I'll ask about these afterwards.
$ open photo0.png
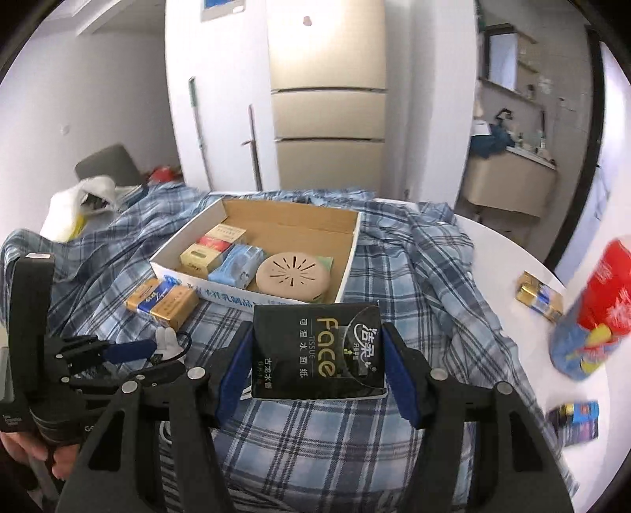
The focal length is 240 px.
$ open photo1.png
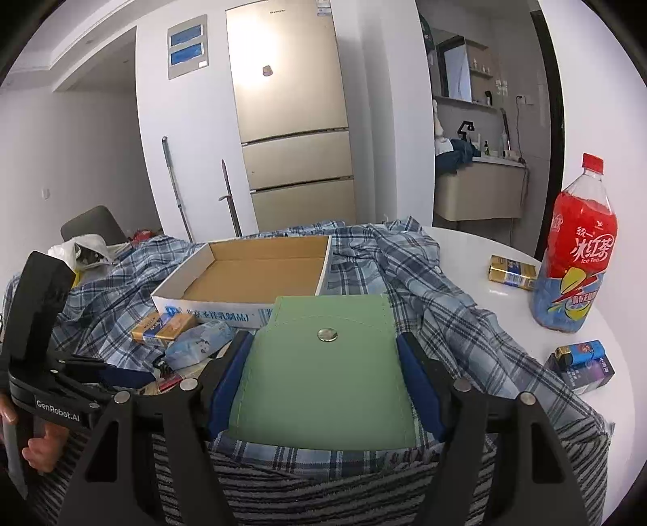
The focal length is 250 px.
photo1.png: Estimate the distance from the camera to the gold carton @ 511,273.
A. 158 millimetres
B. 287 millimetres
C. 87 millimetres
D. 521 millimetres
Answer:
B.
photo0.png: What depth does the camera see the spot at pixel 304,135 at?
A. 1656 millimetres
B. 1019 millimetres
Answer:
B.
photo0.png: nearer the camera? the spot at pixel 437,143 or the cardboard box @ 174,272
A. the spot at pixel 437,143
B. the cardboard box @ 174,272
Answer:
B.
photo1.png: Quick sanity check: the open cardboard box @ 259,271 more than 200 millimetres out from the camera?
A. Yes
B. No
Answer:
A.
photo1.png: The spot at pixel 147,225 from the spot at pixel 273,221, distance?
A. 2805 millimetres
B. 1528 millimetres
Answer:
A.
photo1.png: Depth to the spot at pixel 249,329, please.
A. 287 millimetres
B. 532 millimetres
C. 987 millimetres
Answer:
A.
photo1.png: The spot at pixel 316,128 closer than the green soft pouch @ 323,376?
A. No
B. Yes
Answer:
A.
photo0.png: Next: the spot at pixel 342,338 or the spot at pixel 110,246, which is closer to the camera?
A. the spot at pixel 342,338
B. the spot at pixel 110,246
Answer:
A.
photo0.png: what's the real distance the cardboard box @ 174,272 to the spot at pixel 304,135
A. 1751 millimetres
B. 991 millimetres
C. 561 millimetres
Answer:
B.
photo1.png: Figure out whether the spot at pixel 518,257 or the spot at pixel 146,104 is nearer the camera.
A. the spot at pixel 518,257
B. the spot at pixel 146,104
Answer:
A.
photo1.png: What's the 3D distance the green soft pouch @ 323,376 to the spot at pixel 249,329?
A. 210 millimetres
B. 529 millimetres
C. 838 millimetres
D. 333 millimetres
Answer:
A.
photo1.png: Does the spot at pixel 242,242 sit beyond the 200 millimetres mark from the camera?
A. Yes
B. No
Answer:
A.
